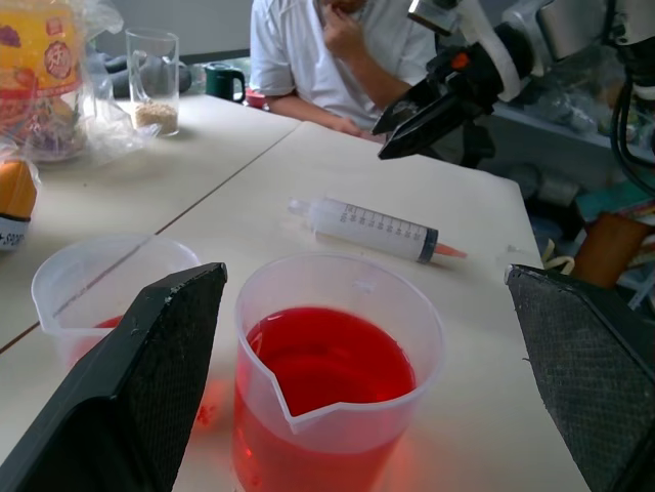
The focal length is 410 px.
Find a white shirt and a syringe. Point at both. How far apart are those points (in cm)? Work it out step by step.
White shirt: at (292, 60), depth ≈ 98.5 cm
Syringe: at (372, 230), depth ≈ 39.8 cm
Gap in the image plane ≈ 46.2 cm
Depth gap = 98.5 - 39.8 = 58.7 cm
Straight-line distance = sqrt(gap in the image plane^2 + depth gap^2) = sqrt(46.2^2 + 58.7^2) = 74.7 cm
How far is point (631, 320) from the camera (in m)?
0.065
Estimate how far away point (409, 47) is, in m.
0.948
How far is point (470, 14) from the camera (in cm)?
30.1
